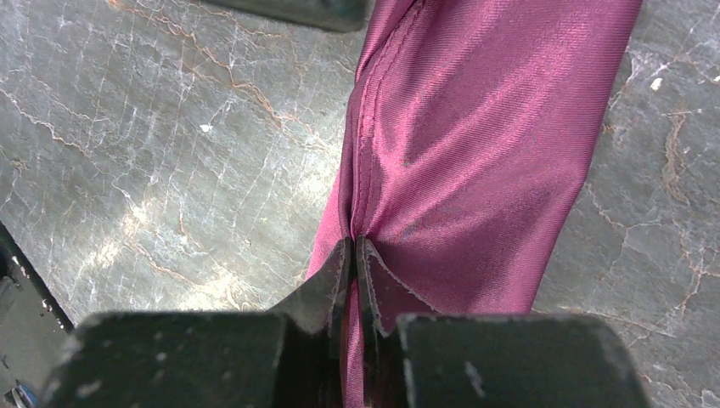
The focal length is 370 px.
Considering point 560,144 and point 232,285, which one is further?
point 232,285

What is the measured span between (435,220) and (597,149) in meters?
0.060

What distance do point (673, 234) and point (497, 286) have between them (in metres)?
0.059

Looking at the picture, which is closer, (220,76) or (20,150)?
(220,76)

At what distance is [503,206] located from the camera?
0.437 ft

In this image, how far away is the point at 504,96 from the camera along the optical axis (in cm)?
12.7

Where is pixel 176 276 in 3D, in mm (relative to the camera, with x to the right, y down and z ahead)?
(-97, 38, 194)

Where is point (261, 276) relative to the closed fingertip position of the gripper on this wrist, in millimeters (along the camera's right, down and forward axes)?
(-45, 18, 27)

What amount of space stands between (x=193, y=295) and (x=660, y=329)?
20.2cm

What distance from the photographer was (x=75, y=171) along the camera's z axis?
0.684ft

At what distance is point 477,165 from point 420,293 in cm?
5.5

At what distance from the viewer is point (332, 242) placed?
0.510 ft

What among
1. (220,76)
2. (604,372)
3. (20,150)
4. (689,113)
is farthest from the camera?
(20,150)

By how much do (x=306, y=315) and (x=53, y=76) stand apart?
0.227 m

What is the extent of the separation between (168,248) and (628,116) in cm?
21.0

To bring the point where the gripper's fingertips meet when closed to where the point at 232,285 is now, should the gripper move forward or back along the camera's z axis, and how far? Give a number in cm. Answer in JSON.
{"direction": "forward", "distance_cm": 3.3}

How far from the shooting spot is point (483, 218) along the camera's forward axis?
136mm

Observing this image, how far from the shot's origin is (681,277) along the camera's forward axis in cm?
12.2

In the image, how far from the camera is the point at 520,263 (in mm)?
135

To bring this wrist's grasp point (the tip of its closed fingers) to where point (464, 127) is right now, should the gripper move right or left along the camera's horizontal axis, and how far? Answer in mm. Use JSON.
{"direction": "right", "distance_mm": 40}

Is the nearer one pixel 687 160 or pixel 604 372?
pixel 604 372

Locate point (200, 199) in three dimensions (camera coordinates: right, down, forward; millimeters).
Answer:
(-78, -3, 182)

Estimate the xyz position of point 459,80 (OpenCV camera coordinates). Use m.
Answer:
(0.037, -0.045, 0.132)

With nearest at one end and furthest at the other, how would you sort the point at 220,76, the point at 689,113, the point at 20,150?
the point at 689,113 → the point at 220,76 → the point at 20,150

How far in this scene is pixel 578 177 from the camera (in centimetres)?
12.6

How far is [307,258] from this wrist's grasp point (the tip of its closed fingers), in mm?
29

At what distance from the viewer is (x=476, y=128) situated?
0.132 m
